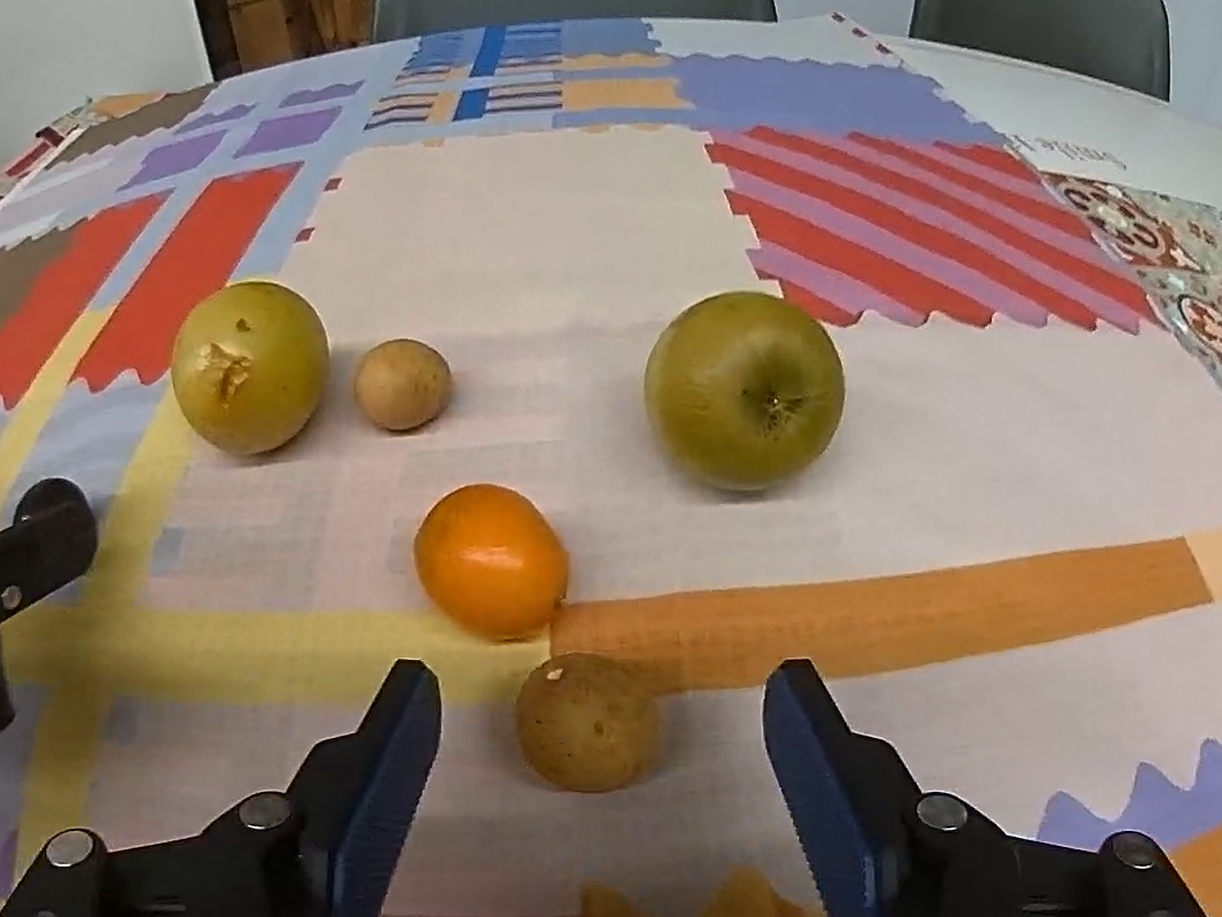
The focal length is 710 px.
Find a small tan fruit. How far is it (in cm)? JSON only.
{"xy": [588, 716], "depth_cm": 11.9}
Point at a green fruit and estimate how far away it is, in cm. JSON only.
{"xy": [747, 380], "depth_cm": 15.2}
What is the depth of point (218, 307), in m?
0.166
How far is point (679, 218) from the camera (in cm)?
27.0
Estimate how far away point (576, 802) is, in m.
0.131
